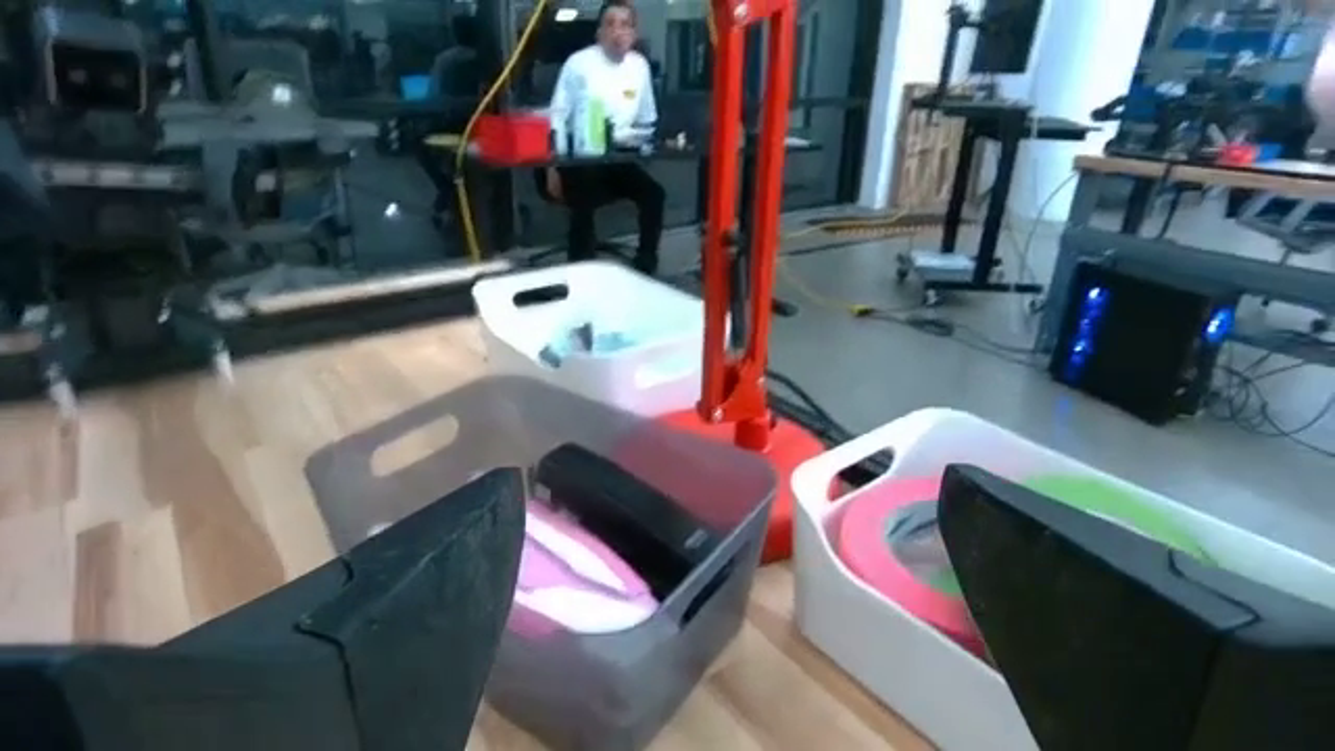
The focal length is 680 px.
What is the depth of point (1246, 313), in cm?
251.7
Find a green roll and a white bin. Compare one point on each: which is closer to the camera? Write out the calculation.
Green roll: at (1110, 499), depth ≈ 29.8 cm
White bin: at (641, 378), depth ≈ 46.3 cm
Depths: 29.8 < 46.3
Closer: green roll
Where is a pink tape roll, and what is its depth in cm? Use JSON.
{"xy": [883, 501], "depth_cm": 34.9}
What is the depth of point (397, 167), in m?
3.36
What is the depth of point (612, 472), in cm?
36.8
